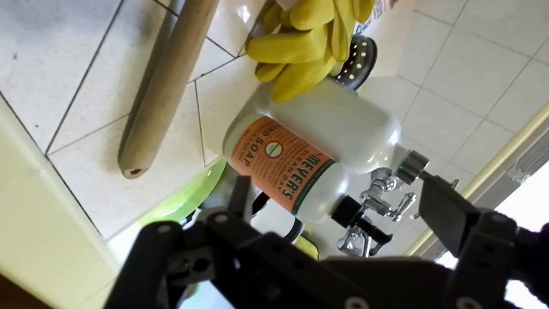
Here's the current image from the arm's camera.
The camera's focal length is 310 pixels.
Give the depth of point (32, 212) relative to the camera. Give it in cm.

19.3

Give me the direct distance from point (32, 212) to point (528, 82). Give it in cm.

58.8

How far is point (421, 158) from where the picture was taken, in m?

0.302

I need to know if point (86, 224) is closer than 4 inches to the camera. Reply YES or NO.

NO

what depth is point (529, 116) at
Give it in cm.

47.7

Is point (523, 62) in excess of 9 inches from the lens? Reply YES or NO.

YES

